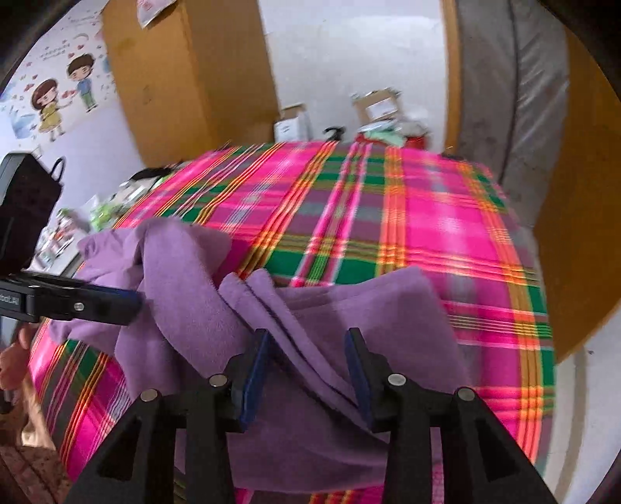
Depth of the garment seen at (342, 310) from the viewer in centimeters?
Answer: 17.3
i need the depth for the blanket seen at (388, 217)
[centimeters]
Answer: 27.3
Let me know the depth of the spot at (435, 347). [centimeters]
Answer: 13.9
